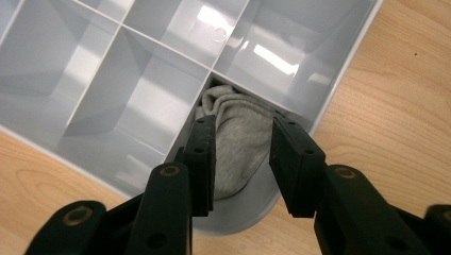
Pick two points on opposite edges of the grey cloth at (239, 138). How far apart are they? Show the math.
Physical size ≈ 6.6 cm
Endpoints: (227, 85), (248, 178)
Apparent size = √((248 − 227)² + (178 − 85)²) = 95 px
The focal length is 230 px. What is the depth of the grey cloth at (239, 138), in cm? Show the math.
Depth = focal length × physical size ÷ apparent size = 230 × 6.6 ÷ 95 = 16.0 cm
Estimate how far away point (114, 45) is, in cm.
14.1
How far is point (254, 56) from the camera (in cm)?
18.9
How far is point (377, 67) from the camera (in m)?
0.188
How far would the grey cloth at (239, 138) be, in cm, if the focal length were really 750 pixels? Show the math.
Depth = focal length × physical size ÷ apparent size = 750 × 6.6 ÷ 95 = 52.1 cm
